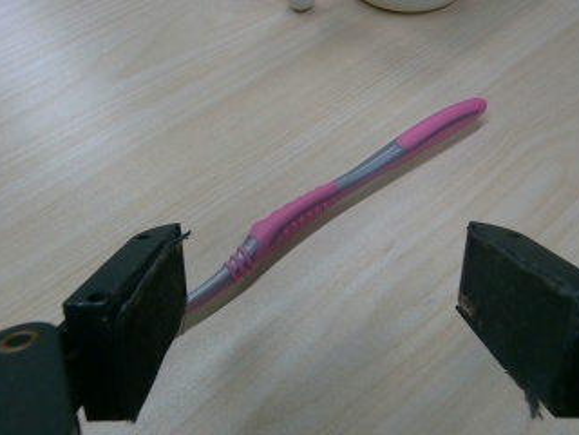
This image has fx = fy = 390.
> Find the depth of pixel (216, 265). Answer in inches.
5.7 in
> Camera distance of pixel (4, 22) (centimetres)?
24.3 cm
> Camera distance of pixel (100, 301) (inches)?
2.6 in
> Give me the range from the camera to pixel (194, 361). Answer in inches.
5.0 in
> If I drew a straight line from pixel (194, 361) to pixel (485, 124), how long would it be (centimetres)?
15.4 cm
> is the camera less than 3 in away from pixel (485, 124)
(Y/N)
N
